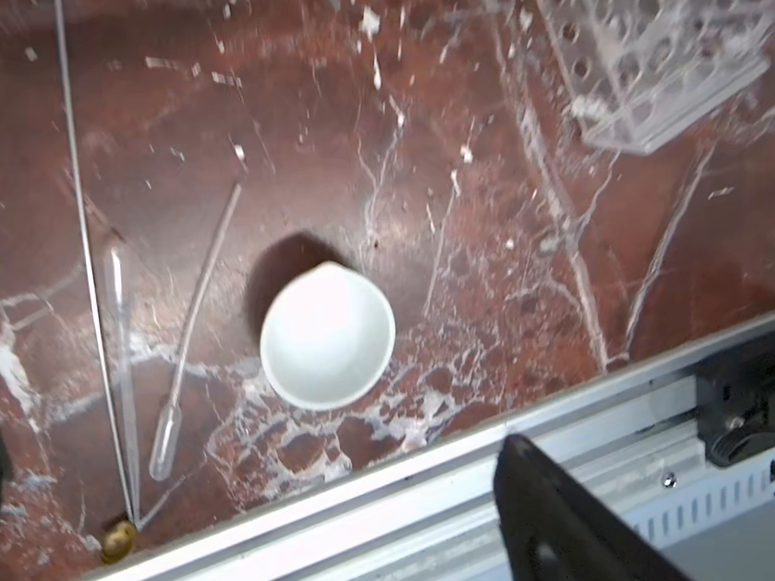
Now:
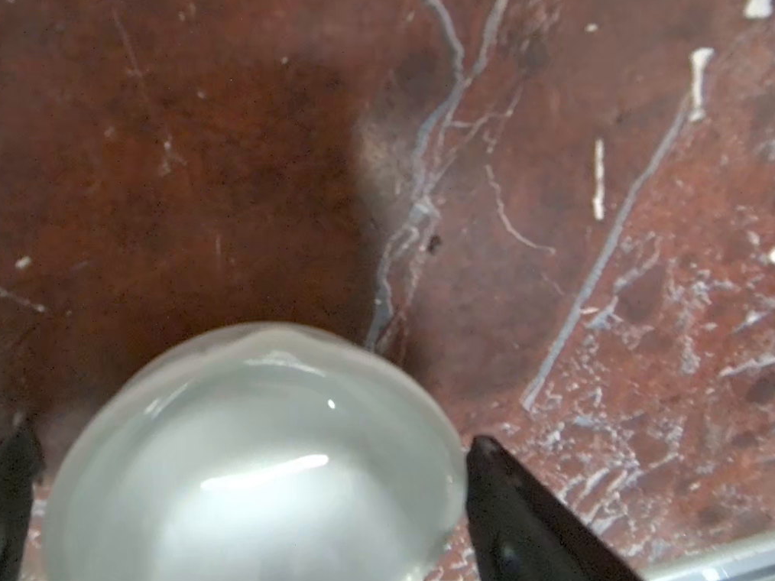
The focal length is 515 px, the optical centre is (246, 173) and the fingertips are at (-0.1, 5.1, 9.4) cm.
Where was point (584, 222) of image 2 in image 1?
[429, 235]
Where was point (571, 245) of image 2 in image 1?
[426, 244]
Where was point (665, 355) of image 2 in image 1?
[477, 290]
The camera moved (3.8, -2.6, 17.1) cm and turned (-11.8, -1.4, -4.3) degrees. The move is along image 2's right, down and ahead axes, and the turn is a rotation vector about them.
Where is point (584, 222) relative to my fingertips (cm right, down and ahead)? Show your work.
Same point in image 1: (429, 235)
Lens distortion: small
With the camera's turn undone = (429, 235) rotated by (11.8, 1.4, 4.3) degrees = (441, 143)
Shift in x = 441 − 584 = -143 px
Pixels from centre = 441 − 246 = 195 px
Depth = (focal length × move right − pixels from centre × move ahead) ÷ shift = (515 × 3.8 − 195 × 17.1) ÷ (-143) = (1957 − 3334.5) ÷ (-143) = -1377.5 ÷ (-143) = 9.6 cm
Right of the camera = (x − centre x) × depth ÷ focal length = (584 − 246) × 9.6 ÷ 515 = 6.3 cm
Down from the camera = (y − centre y) × depth ÷ focal length = (222 − 173) × 9.6 ÷ 515 = 0.9 cm
Offset = (right, down, depth) − fingertips = (6.3, 0.9, 9.6) − (-0.1, 5.1, 9.4) = (6.4, -4.2, 0.2) cm
Is that point where the fingertips would close? no
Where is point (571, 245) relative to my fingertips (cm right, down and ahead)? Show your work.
Same point in image 1: (426, 244)
Lens distortion: small
With the camera's turn undone = (426, 244) rotated by (11.8, 1.4, 4.3) degrees = (437, 151)
Shift in x = 437 − 571 = -134 px
Pixels from centre = 437 − 246 = 191 px
Depth = (focal length × move right − pixels from centre × move ahead) ÷ shift = (515 × 3.8 − 191 × 17.1) ÷ (-134) = (1957 − 3266.1) ÷ (-134) = -1309.1 ÷ (-134) = 9.8 cm
Right of the camera = (x − centre x) × depth ÷ focal length = (571 − 246) × 9.8 ÷ 515 = 6.2 cm
Down from the camera = (y − centre y) × depth ÷ focal length = (245 − 173) × 9.8 ÷ 515 = 1.4 cm
Offset = (right, down, depth) − fingertips = (6.2, 1.4, 9.8) − (-0.1, 5.1, 9.4) = (6.3, -3.7, 0.4) cm
Is that point where the fingertips would close? no
